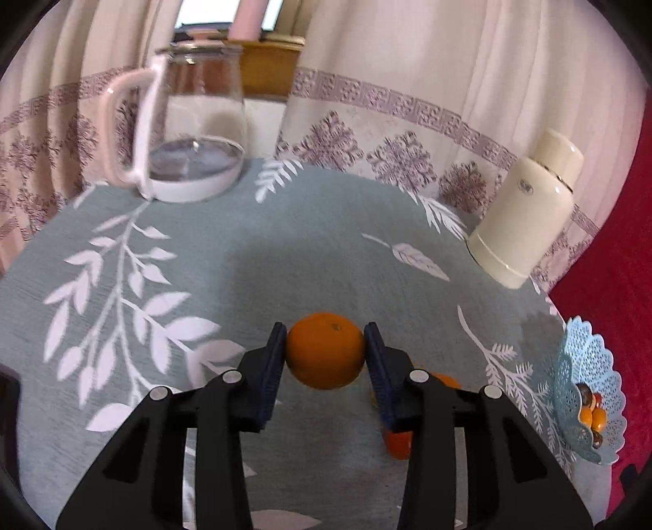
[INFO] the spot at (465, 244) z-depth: 14.7 in.
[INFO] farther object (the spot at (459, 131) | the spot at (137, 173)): The spot at (459, 131).
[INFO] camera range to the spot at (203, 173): 10.0 in.
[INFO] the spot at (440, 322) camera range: 8.4 in.
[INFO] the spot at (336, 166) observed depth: 18.5 in.
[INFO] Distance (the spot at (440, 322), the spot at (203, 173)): 11.8 in.
